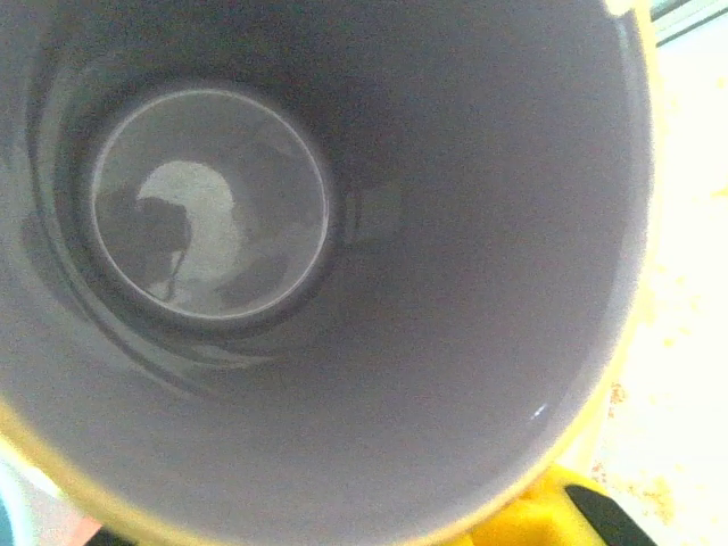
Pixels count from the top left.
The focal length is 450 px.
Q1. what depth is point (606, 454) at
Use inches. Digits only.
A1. 14.1

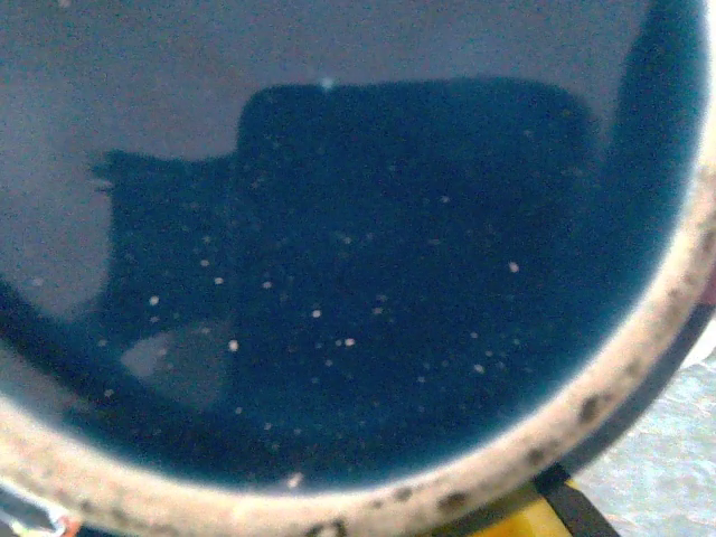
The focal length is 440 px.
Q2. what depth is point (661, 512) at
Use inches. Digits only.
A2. 11.5

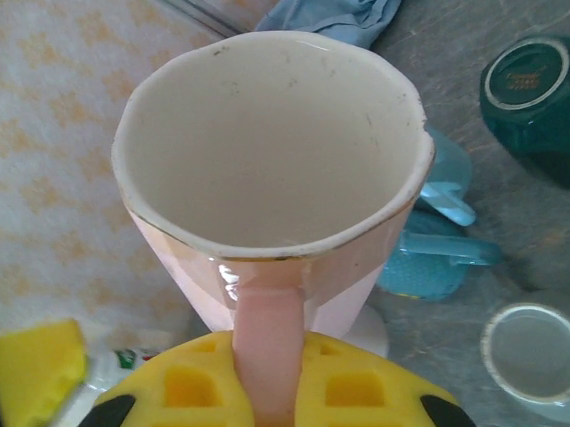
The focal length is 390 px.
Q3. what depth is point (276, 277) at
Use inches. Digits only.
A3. 3.3

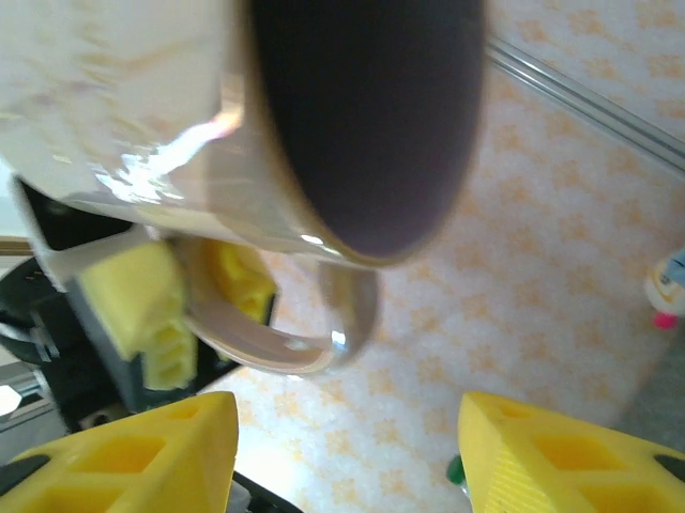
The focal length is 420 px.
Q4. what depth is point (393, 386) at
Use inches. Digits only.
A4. 30.4

